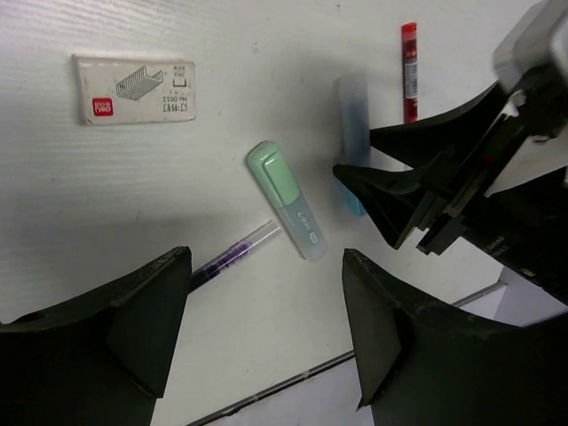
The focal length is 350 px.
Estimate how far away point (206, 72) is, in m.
0.198
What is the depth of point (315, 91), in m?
0.247
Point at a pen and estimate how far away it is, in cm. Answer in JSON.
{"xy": [232, 253], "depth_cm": 25.3}
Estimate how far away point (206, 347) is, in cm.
28.1
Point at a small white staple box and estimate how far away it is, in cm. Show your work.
Pixel: (134, 87)
Edge pixels: (80, 90), (194, 90)
Size in the image = 194 - 80 = 114 px
Physical size ≈ 5.3 cm
Depth = focal length * physical size / size in the image = 350 * 5.3 / 114 = 16.3 cm
